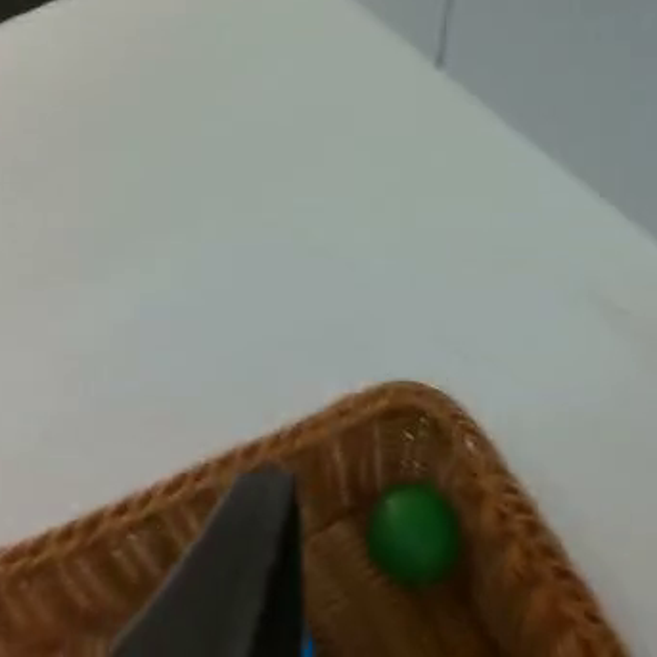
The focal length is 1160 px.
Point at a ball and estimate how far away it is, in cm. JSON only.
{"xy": [410, 531], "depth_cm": 52.9}
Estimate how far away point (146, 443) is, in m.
0.592
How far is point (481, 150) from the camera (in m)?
0.747
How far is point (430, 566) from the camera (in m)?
0.526
